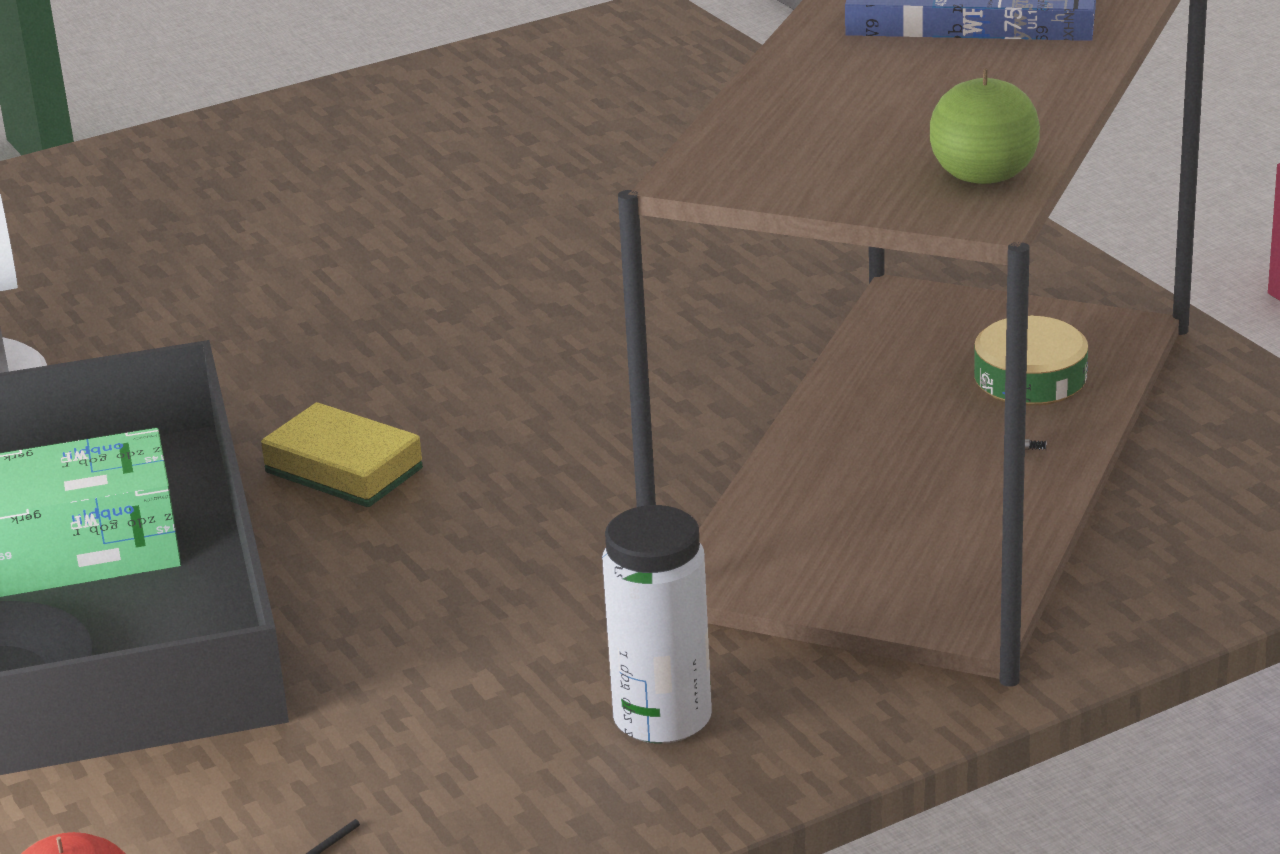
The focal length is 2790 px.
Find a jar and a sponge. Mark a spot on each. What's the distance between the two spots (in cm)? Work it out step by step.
Jar: at (657, 624), depth ≈ 172.6 cm
Sponge: at (342, 454), depth ≈ 205.2 cm
Difference in the image plane ≈ 25.1 cm
Depth difference = 205.2 − 172.6 = 32.6 cm
Total distance = √(difference in the image plane² + depth difference²) = √(25.1² + 32.6²) = 41.1 cm
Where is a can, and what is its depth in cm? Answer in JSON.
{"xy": [1046, 360], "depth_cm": 208.0}
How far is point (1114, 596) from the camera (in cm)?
189.6
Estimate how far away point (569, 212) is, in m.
2.443
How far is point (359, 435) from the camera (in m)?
2.074
